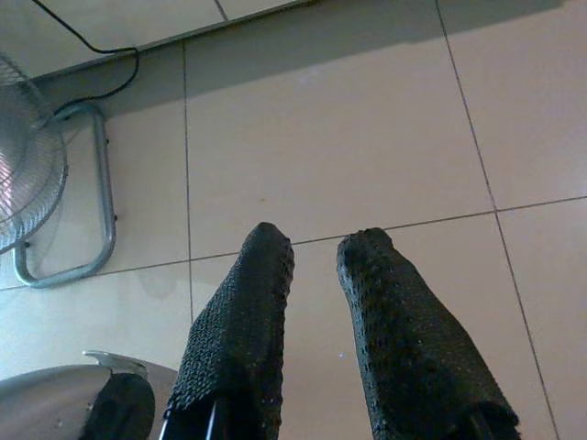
Input: How far into the scene is the surface at [85, 133], counting from the camera?
a. 64.5cm
b. 90.6cm
Output: b. 90.6cm
Input: What is the distance between the camera and the surface at [451, 140]?
a. 36.3cm
b. 19.2cm
c. 68.7cm
d. 130.0cm
Output: c. 68.7cm
Input: Tell me how far into the scene the surface at [213, 262] sits, measured from the camera.
a. 117.6cm
b. 74.3cm
Output: b. 74.3cm
